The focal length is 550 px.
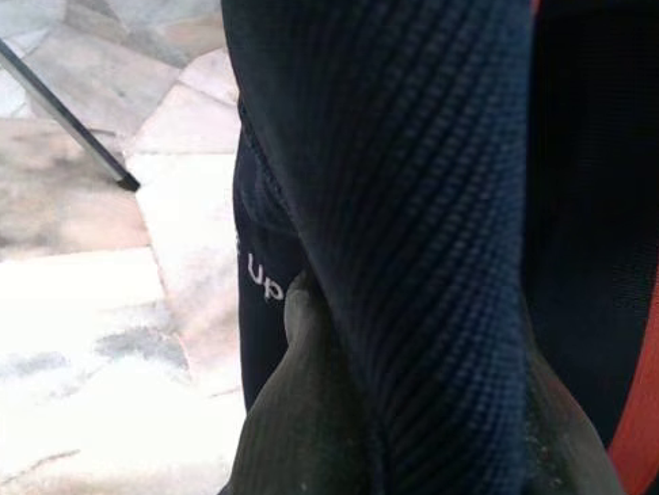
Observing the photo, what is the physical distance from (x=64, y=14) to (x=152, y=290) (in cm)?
75.1

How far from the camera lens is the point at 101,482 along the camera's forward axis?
2.304 feet

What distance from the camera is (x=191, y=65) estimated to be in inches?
47.04

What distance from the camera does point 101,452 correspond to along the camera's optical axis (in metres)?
0.72

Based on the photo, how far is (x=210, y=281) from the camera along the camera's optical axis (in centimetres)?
90.0

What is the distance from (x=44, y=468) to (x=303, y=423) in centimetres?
78.6

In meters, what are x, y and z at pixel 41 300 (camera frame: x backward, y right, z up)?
(-0.841, -0.437, -0.081)

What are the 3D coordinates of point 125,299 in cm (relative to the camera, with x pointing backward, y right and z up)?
(-86.0, -31.7, -8.1)

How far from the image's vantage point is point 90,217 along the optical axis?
0.94m

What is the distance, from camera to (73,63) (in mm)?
1151

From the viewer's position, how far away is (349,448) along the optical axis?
5.6cm

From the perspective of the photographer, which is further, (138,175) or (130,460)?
(138,175)

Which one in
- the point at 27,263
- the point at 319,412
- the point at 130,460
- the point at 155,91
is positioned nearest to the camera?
the point at 319,412

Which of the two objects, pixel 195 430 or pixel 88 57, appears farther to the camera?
pixel 88 57

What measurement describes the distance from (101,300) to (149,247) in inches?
4.68

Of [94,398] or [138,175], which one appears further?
[138,175]

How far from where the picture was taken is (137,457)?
0.73m

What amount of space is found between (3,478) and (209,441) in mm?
254

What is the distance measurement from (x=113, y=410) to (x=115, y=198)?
38.1 cm

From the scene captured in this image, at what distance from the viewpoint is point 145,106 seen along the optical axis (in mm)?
1106

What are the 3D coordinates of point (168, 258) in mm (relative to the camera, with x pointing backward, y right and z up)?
(-913, -265, -19)

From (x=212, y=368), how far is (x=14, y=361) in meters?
0.27

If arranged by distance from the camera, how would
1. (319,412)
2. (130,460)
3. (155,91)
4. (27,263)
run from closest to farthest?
(319,412)
(130,460)
(27,263)
(155,91)
